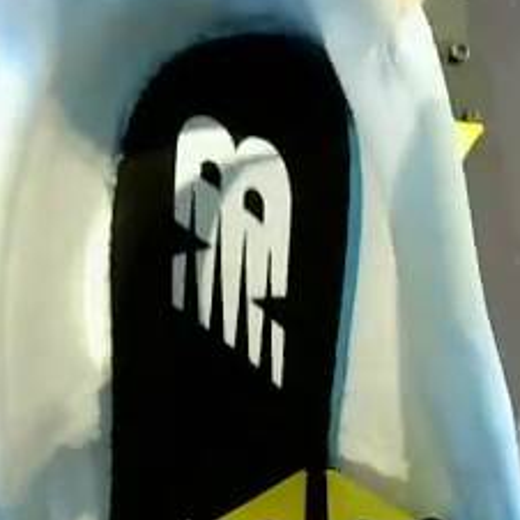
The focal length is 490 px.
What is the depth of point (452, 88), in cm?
10.3
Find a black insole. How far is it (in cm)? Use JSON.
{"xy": [231, 208], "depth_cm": 10.1}
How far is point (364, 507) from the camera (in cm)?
9.3
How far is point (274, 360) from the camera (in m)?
0.106
